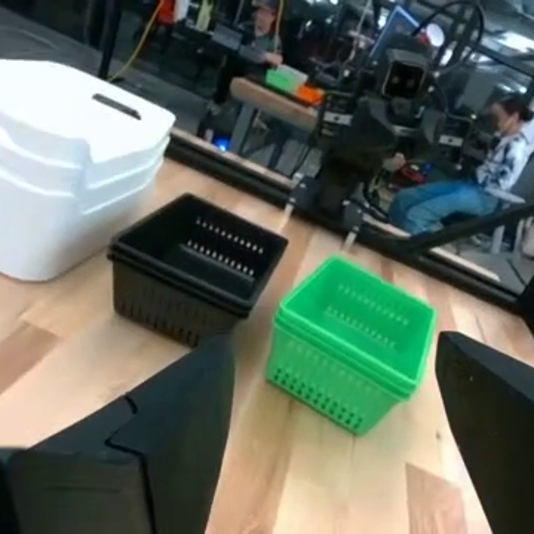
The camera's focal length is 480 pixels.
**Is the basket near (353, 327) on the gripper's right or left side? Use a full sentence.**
Relative to the end effector, the basket near (353, 327) falls on the right.

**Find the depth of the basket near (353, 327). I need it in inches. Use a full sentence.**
The z-distance from the camera to the basket near (353, 327) is 19.2 inches.

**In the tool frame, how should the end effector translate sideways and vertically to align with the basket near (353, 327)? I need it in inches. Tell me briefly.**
Shift 2.1 inches right and 6.4 inches down.

